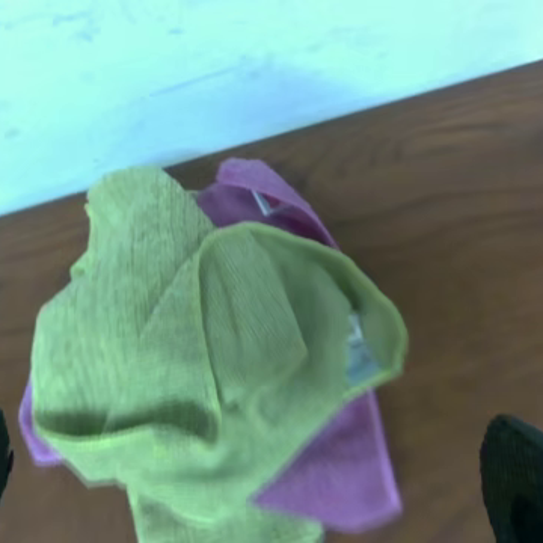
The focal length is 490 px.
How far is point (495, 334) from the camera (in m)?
0.33
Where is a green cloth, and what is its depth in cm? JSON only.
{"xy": [193, 377], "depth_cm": 23.9}
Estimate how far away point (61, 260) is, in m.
0.39
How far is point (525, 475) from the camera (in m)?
0.08
